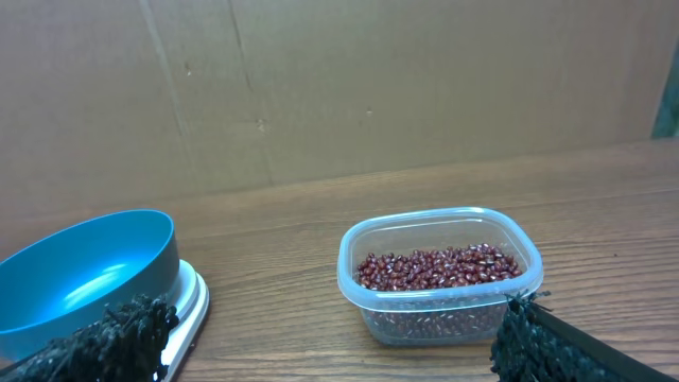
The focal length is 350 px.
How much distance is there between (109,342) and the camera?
70 mm

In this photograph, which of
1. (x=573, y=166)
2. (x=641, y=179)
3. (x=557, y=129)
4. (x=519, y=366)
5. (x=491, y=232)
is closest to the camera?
(x=519, y=366)

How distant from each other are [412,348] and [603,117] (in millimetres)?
547

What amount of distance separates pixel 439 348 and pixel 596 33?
1.770 ft

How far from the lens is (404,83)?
1.859 feet

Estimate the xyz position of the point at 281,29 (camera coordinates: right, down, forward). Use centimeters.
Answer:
(-8.6, -25.2, 54.0)

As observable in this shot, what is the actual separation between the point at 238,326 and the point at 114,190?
495 mm

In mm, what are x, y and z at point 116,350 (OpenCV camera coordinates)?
(-47, 35, 73)

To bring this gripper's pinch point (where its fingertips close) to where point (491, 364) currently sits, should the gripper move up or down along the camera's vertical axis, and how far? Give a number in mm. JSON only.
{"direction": "down", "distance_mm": 102}

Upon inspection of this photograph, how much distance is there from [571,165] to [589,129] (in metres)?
0.102

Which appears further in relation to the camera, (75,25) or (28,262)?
(75,25)

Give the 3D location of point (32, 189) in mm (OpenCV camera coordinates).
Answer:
(-610, 1, 683)

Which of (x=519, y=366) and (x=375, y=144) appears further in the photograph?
(x=375, y=144)

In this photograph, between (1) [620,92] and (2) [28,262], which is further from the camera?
(1) [620,92]

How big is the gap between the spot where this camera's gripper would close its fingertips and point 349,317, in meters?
0.255

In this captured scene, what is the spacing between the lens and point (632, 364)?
0.198ft

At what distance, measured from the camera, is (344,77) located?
1.862ft

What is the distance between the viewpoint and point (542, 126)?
0.589 metres

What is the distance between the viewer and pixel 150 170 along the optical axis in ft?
2.149

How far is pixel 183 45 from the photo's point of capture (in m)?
0.557

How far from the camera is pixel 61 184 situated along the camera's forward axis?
2.214 feet

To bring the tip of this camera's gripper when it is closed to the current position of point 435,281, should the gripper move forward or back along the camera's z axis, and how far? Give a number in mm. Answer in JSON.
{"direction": "forward", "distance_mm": 190}

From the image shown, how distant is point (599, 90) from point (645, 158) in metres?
0.127

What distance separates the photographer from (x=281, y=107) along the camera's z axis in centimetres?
59.3

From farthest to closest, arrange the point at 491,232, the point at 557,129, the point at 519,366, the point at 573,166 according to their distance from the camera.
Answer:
1. the point at 557,129
2. the point at 573,166
3. the point at 491,232
4. the point at 519,366

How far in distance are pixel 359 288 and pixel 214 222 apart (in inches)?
14.35

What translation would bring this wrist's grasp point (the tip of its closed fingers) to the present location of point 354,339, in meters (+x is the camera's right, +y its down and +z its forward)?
(0.017, 0.100, 0.214)
